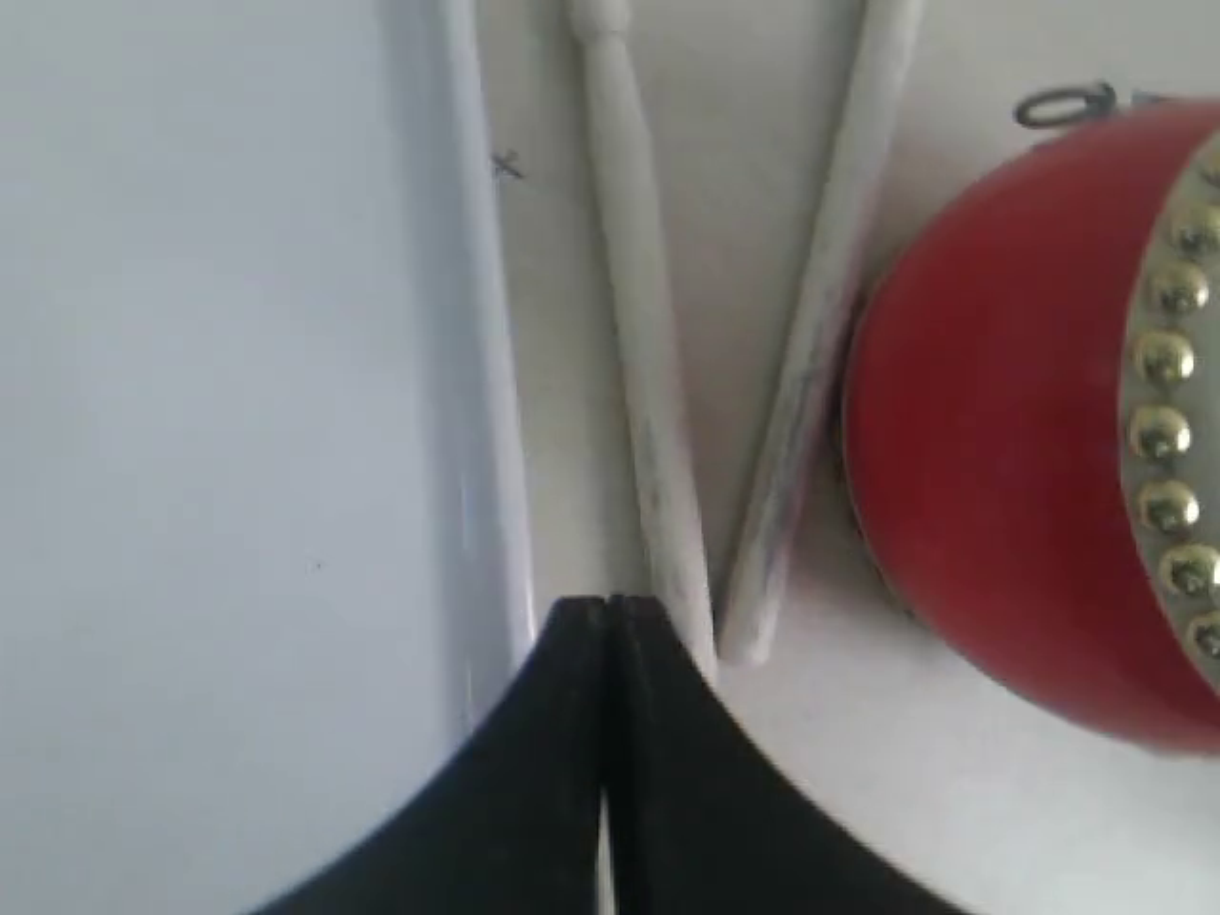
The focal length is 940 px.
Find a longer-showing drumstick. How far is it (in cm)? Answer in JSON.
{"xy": [620, 142], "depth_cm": 23.1}
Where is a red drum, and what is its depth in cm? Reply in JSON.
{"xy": [1032, 408], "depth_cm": 17.7}
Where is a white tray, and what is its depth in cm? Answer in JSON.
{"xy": [264, 561], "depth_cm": 20.1}
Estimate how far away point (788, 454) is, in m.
0.24
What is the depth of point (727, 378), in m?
0.24
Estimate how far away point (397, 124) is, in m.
0.21
